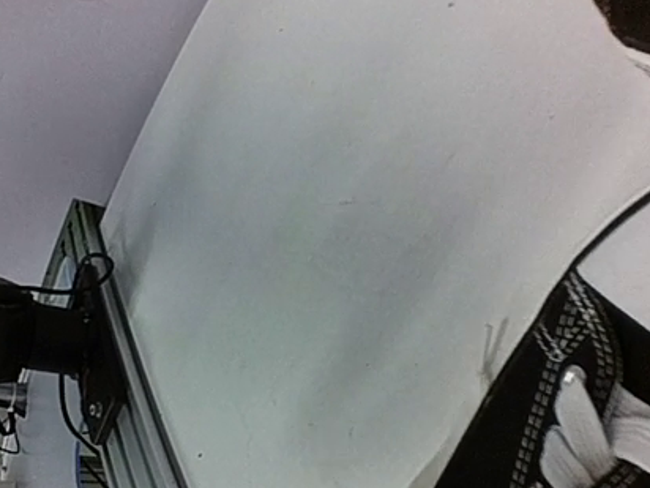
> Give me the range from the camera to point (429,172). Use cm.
approx. 24.3 centimetres
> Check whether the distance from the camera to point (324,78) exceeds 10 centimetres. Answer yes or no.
yes
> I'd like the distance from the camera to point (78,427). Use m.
approx. 0.475 metres
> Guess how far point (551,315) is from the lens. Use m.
approx. 0.151 metres
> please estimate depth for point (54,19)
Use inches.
approx. 18.6 inches
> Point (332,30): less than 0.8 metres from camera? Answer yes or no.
yes
